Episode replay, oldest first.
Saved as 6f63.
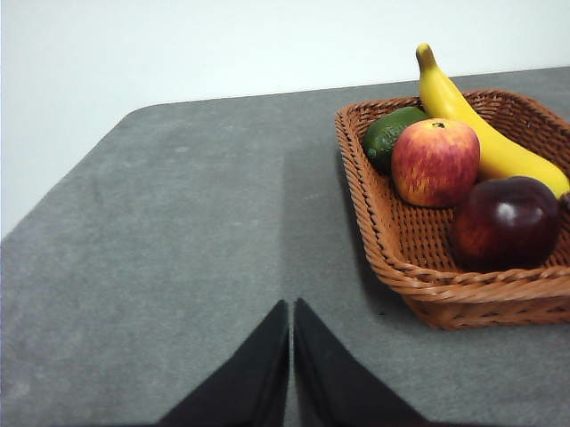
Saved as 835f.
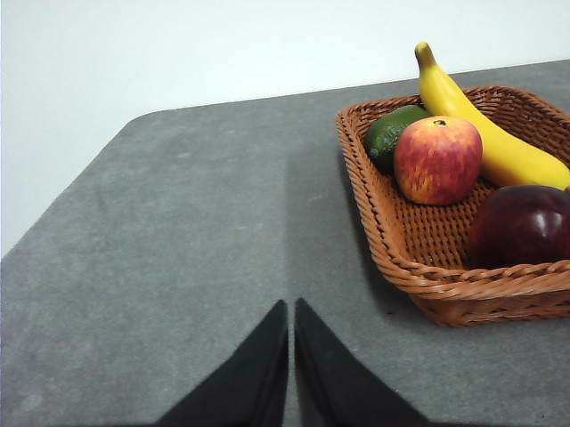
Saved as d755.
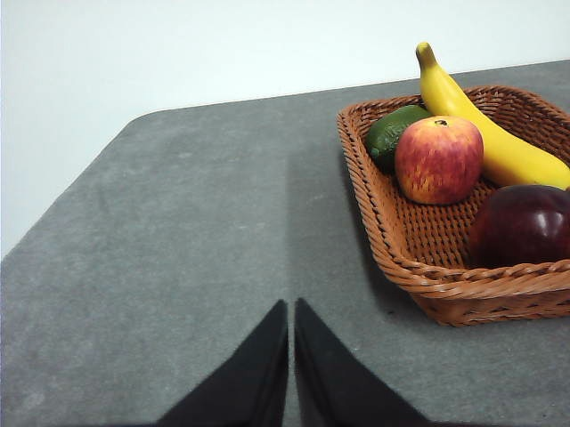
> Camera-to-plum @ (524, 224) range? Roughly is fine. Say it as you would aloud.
nine inches
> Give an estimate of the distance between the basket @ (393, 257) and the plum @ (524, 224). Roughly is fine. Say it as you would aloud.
three inches
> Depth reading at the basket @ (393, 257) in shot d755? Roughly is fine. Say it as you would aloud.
nine inches
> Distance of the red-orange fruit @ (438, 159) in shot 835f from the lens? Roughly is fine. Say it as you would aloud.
twelve inches
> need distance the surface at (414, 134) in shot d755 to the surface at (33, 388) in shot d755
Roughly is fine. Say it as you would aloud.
thirteen inches
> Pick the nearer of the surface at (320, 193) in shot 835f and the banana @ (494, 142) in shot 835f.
the banana @ (494, 142) in shot 835f
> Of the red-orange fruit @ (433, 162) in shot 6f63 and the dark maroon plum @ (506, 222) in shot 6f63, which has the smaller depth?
the dark maroon plum
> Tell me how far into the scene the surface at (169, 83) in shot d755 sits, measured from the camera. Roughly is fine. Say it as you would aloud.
twenty-seven inches
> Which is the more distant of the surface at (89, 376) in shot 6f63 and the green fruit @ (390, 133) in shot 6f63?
the green fruit @ (390, 133) in shot 6f63
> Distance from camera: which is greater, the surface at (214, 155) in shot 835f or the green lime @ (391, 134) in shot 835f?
the surface at (214, 155) in shot 835f
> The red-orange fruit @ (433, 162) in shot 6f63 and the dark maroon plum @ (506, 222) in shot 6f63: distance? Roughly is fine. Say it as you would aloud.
three inches
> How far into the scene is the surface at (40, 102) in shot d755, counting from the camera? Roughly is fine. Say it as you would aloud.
twenty-seven inches
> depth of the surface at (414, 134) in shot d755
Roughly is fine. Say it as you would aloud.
thirteen inches
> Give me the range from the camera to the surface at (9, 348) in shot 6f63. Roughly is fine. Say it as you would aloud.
eleven inches
